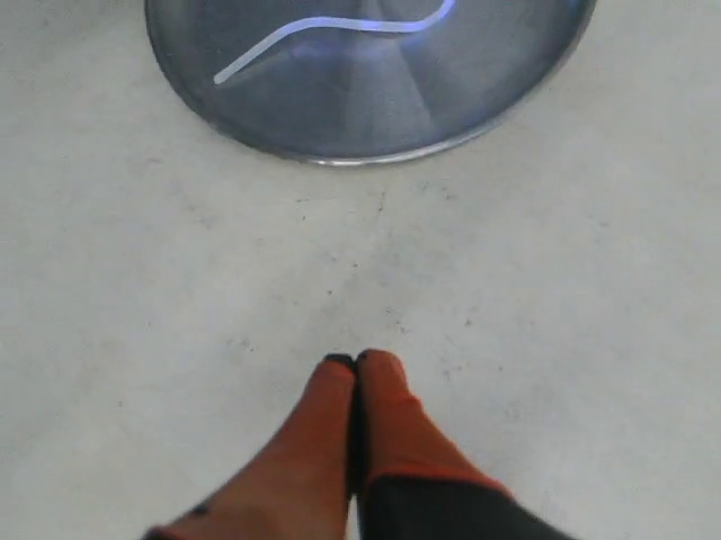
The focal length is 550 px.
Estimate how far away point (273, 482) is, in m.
0.070
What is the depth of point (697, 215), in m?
0.272
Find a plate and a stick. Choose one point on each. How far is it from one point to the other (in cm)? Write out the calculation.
Plate: pixel (372, 114), depth: about 31.0 cm
Stick: pixel (338, 24), depth: about 33.4 cm
Difference across the image: about 6.2 cm
Depth difference = 33.4 - 31.0 = 2.4 cm
Straight-line distance = sqrt(difference across the image^2 + depth difference^2) = sqrt(6.2^2 + 2.4^2) = 6.6 cm
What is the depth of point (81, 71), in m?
0.350
